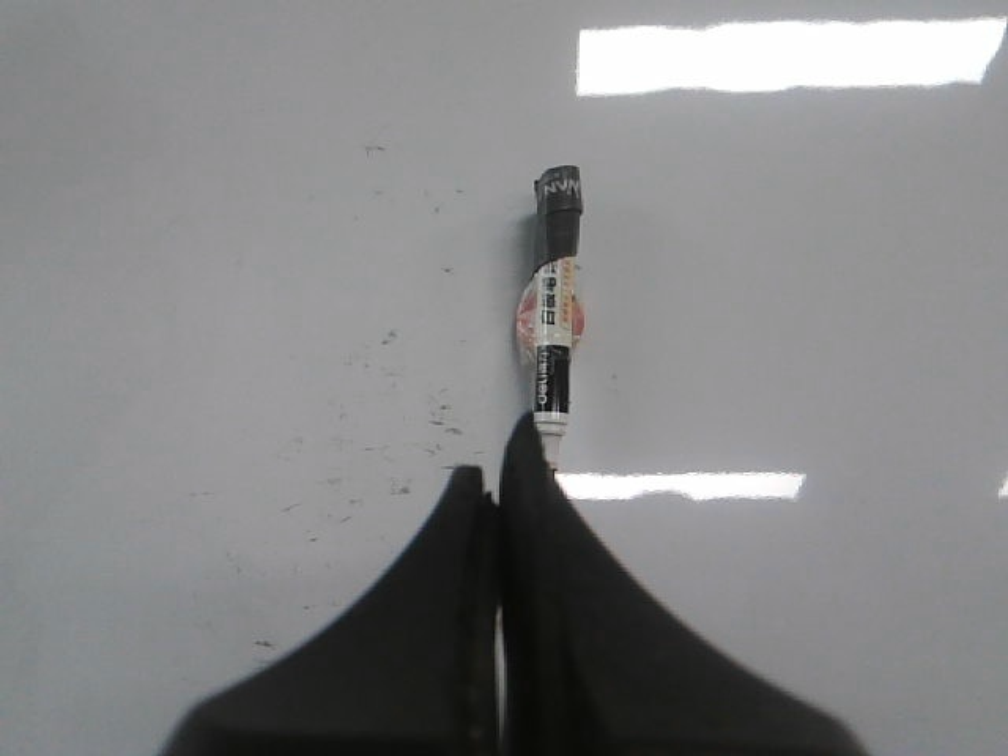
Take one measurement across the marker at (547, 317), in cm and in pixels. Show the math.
Actual span ≈ 2.7 cm
Edge pixels: (518, 317), (581, 317)
Apparent span = 581 - 518 = 63 px
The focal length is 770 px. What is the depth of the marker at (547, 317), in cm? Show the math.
Depth = focal length * actual span / apparent span = 770 * 2.7 / 63 = 33.0 cm
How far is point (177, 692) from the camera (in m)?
0.31
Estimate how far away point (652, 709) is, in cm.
6.0
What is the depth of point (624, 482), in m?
0.33
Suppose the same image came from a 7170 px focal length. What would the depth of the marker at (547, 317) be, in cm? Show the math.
Depth = focal length * actual span / apparent span = 7170 * 2.7 / 63 = 307.3 cm
